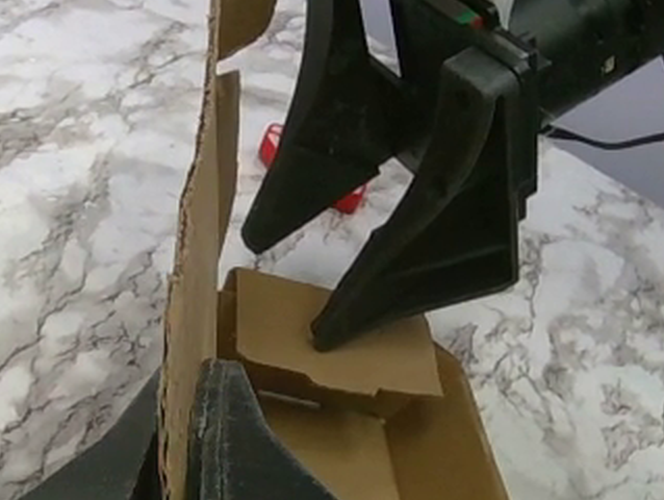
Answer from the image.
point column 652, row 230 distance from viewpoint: 64.7 centimeters
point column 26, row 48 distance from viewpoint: 51.2 centimeters
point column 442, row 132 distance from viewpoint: 27.1 centimeters
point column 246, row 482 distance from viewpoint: 8.8 centimeters
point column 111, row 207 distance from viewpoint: 41.9 centimeters
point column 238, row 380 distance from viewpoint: 13.0 centimeters
